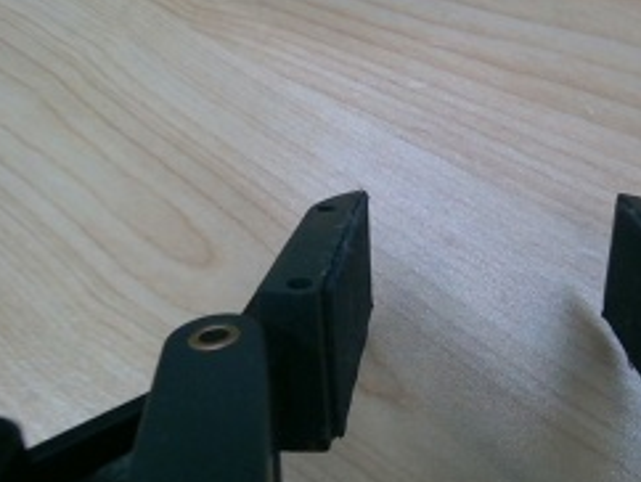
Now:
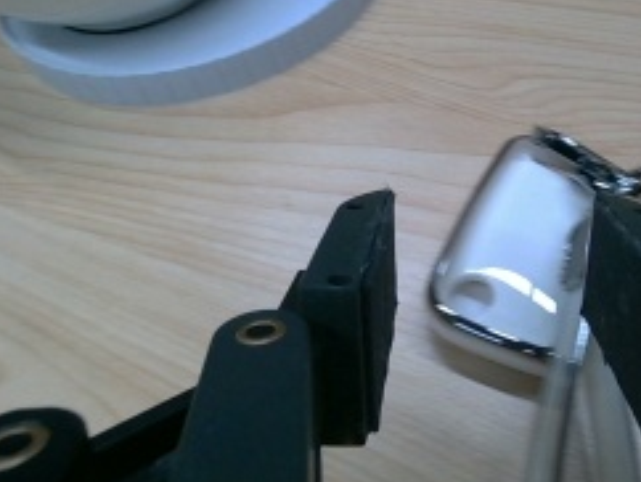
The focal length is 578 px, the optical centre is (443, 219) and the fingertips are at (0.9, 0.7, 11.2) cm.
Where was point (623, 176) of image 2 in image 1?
out of view
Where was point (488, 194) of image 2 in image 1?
out of view
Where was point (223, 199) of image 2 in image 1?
[498, 87]
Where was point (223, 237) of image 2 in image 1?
[502, 135]
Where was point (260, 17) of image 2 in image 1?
out of view
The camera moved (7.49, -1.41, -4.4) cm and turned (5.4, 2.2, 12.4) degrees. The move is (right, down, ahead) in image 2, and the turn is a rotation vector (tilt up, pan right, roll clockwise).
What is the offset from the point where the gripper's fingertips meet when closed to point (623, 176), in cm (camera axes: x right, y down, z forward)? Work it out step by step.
Match in image 1: out of view, so can't triangulate
Depth by eye ≈ 17.7 cm
Right of the camera = (x - centre x) * depth / focal length = (623 - 443) * 17.7 / 578 = 5.5 cm
Down from the camera = (y - centre y) * depth / focal length = (176 - 219) * 17.7 / 578 = -1.3 cm
Offset = (right, down, depth) - fingertips = (5.5, -1.3, 17.7) - (0.9, 0.7, 11.2) = (4.6, -2.0, 6.5) cm
Between the fingers? no
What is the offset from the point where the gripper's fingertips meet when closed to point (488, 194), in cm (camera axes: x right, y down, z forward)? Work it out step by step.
Match in image 1: out of view, so can't triangulate
Depth by eye ≈ 16.9 cm
Right of the camera = (x - centre x) * depth / focal length = (488 - 443) * 16.9 / 578 = 1.3 cm
Down from the camera = (y - centre y) * depth / focal length = (194 - 219) * 16.9 / 578 = -0.7 cm
Offset = (right, down, depth) - fingertips = (1.3, -0.7, 16.9) - (0.9, 0.7, 11.2) = (0.4, -1.4, 5.7) cm
Between the fingers? no
